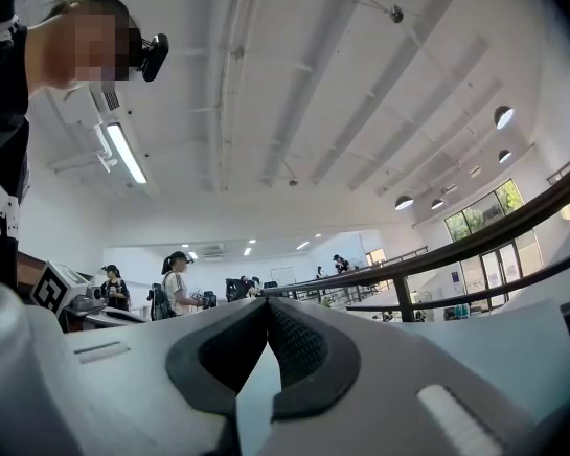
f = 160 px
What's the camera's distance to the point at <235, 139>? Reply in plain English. The estimated depth of the point at <235, 139> from the camera is 2.6 m.
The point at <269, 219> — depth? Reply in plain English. From where the picture was taken, the point at <269, 219> is about 3.9 m away.
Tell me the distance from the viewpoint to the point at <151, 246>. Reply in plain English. The point at <151, 246> lies at roughly 2.9 m from the camera.
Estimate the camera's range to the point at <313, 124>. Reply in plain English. The camera is separated from the point at <313, 124> by 2.9 m.
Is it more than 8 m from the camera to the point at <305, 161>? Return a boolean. false
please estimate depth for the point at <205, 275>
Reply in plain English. The distance from the camera to the point at <205, 275> is 4.5 m.
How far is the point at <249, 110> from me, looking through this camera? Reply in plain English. Relative to the camera, the point at <249, 110> sits at a depth of 2.2 m.
